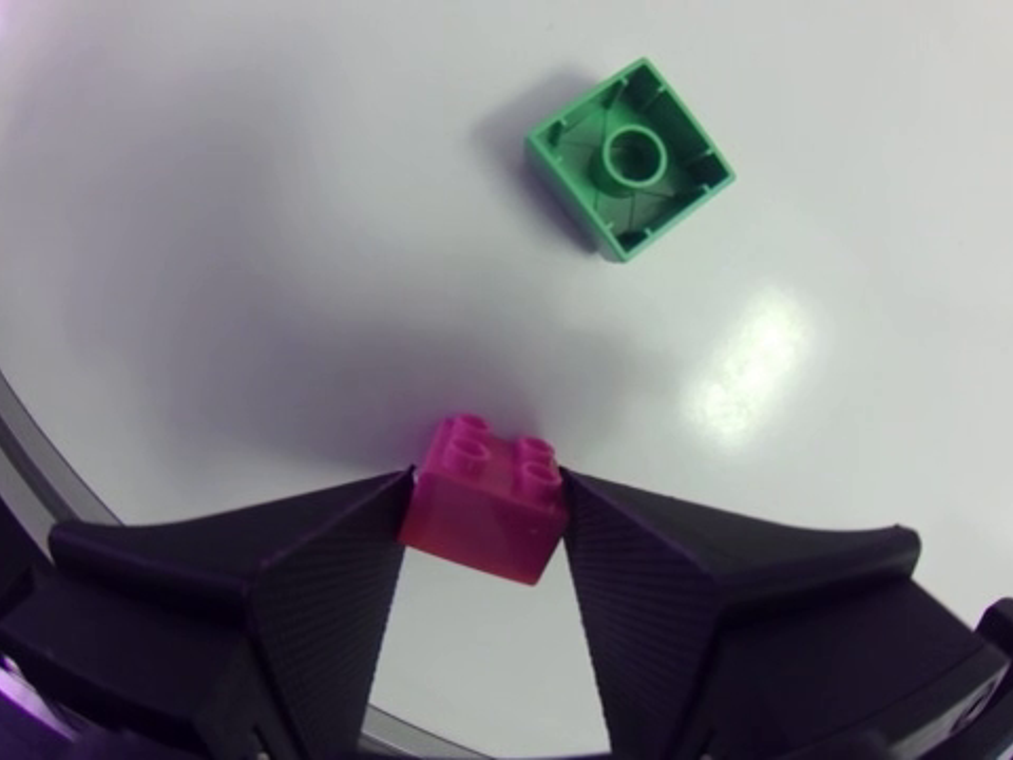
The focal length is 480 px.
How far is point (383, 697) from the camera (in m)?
0.14
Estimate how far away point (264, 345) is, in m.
0.12
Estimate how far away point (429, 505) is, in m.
0.12
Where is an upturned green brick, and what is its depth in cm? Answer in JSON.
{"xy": [632, 157], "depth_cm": 9.4}
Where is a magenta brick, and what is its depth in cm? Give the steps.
Pixel: (492, 492)
Edge pixels: (415, 472), (565, 523)
Size in pixels = sqrt((565 - 415)**2 + (523 - 472)**2) = 158 px
Physical size ~ 3.9 cm
Depth = focal length * physical size / size in pixels = 480 * 3.9 / 158 = 11.8 cm
